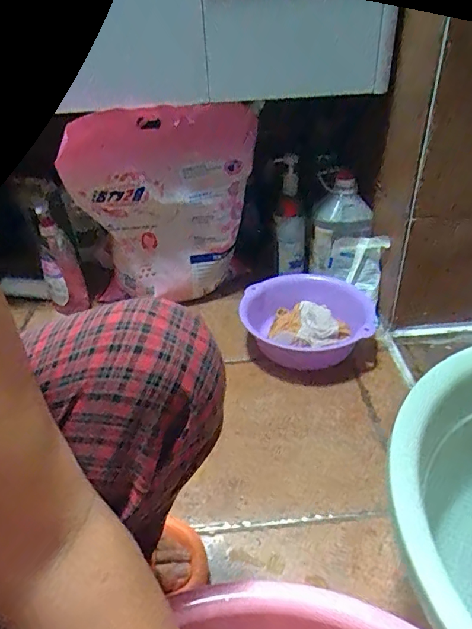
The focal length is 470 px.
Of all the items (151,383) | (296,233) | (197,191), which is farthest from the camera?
(296,233)

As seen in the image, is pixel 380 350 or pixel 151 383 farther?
pixel 380 350

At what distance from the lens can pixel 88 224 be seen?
45.51 inches

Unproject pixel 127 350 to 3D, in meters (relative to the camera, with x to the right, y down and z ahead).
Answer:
(-0.067, 0.022, 0.287)

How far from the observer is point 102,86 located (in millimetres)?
827

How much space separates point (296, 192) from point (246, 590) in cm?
83.0

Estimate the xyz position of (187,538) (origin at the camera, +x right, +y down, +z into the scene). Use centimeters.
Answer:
(-6.0, 27.4, 57.1)

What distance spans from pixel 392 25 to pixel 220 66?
0.406 meters

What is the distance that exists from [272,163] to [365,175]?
0.207 m

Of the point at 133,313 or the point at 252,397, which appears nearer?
the point at 133,313

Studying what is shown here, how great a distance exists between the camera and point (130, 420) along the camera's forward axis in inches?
11.35

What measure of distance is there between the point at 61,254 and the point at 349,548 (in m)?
0.751

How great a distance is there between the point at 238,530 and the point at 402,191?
0.652 meters

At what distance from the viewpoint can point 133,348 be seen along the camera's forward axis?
0.942 ft

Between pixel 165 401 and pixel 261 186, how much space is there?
0.896m

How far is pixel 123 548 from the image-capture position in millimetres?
293

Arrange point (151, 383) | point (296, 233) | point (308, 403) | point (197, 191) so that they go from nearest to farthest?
point (151, 383), point (308, 403), point (197, 191), point (296, 233)

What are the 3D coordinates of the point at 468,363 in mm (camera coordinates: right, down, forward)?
(277, 58, 558)

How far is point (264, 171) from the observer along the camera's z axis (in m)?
1.088

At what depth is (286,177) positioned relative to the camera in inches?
41.07

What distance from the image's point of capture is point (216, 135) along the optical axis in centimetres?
84.2

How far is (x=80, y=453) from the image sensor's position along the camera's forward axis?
297 millimetres
